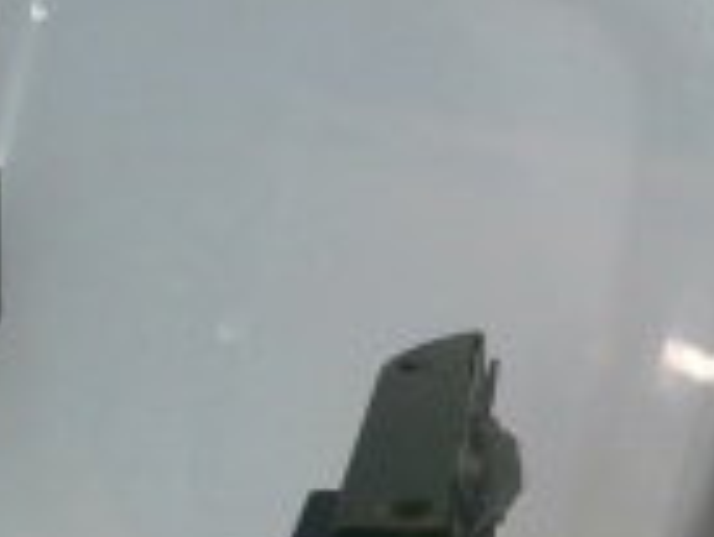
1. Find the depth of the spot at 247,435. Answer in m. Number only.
0.165
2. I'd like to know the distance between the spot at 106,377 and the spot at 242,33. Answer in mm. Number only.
56
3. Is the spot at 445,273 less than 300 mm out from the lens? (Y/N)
Y.
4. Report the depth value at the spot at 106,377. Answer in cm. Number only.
18.0
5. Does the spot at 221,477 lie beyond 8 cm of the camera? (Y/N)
Y.
